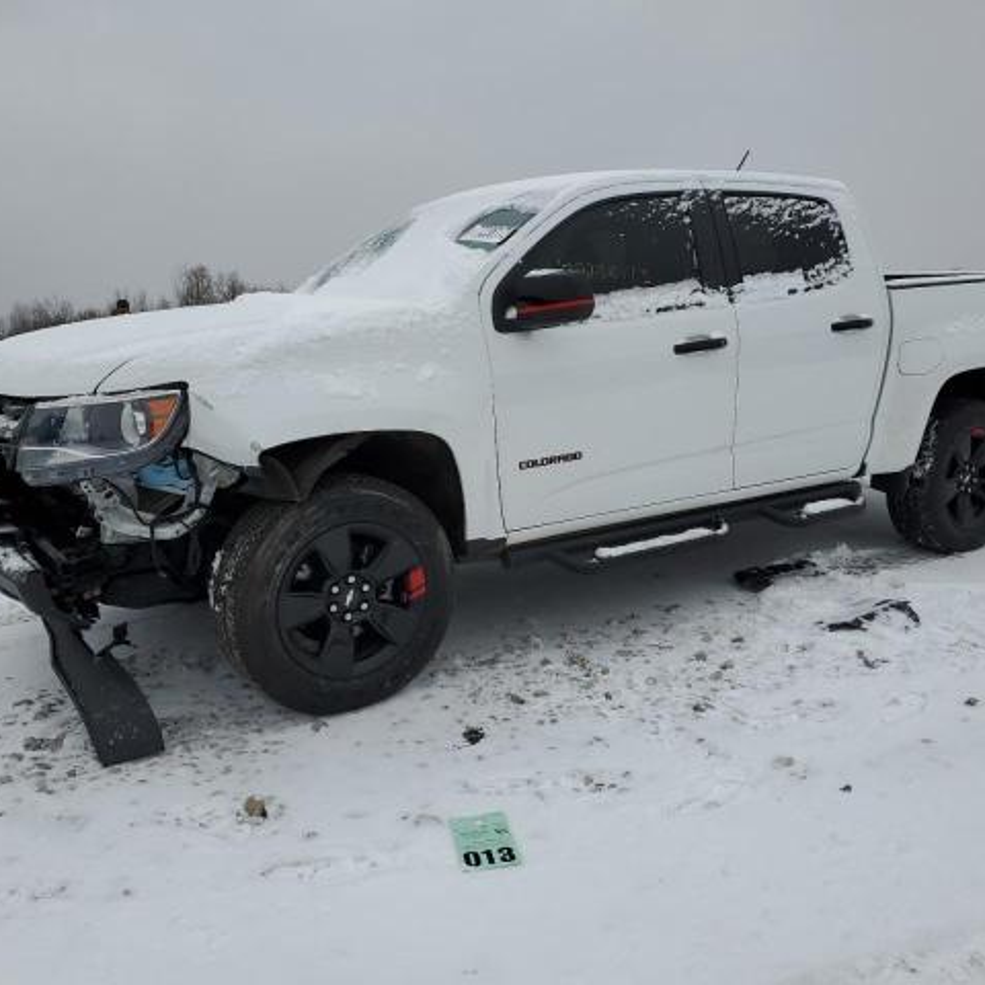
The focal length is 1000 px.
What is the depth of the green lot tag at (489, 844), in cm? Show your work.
Edge pixels: (453, 847), (514, 837)
Actual span ≈ 17.3 cm
Span in the image = √((514 - 453)² + (847 - 837)²) = 62 px
Distance = focal length · actual span / span in the image = 1000 · 17.3 / 62 = 279.0 cm
